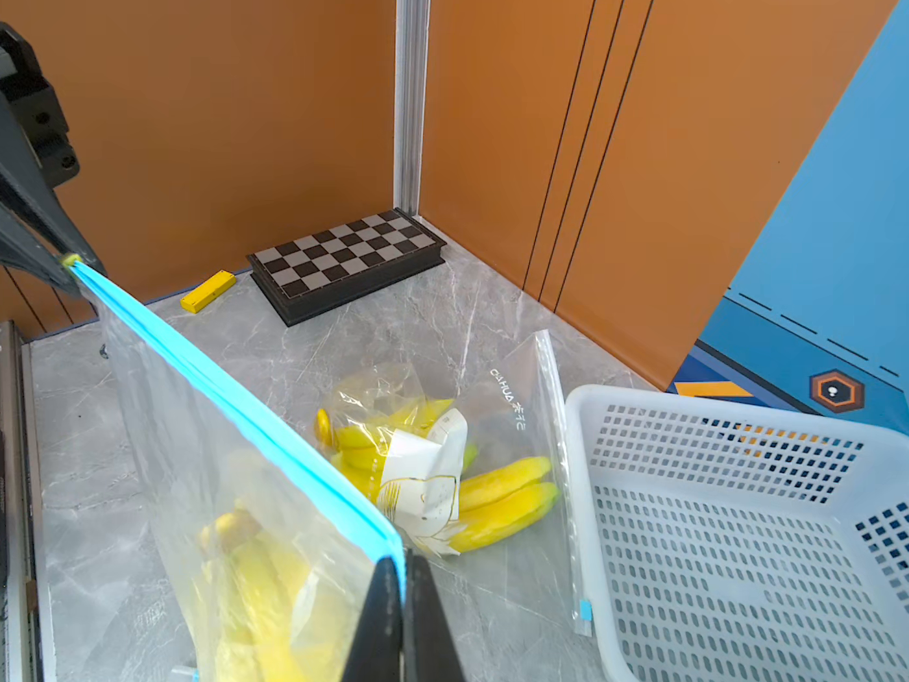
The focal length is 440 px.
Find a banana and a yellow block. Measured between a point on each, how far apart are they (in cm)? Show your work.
Banana: at (484, 488), depth ≈ 44.8 cm
Yellow block: at (207, 291), depth ≈ 70.3 cm
Gap in the image plane ≈ 45.2 cm
Depth gap = 70.3 - 44.8 = 25.5 cm
Total distance = √(gap in the image plane² + depth gap²) = √(45.2² + 25.5²) = 51.9 cm
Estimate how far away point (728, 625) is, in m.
0.398
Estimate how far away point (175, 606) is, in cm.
39.7
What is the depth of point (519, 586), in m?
0.418
